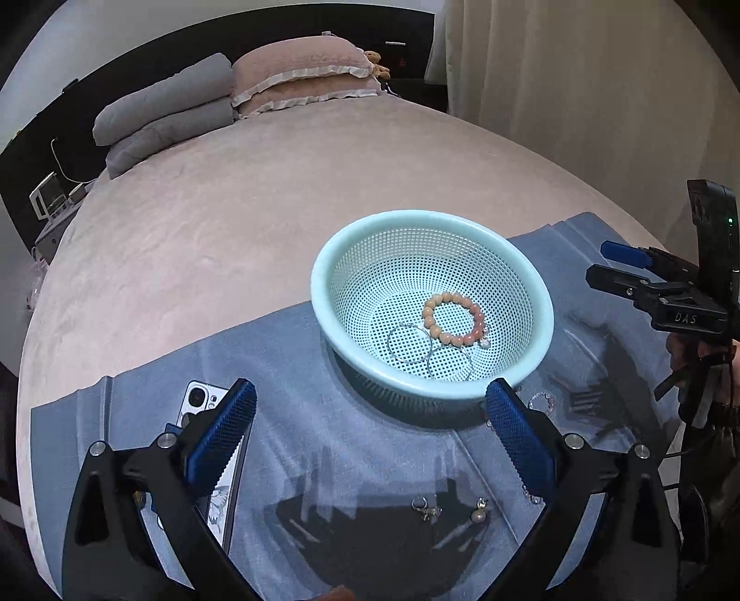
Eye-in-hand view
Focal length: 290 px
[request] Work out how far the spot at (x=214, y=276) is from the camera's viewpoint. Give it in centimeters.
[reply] 33.5
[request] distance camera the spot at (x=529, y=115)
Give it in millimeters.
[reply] 1003
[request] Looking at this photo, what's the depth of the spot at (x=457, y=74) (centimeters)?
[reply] 118.9
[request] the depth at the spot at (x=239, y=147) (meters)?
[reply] 0.666
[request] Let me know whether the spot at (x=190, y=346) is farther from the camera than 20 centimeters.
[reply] yes
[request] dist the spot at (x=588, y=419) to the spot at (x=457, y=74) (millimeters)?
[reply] 1740
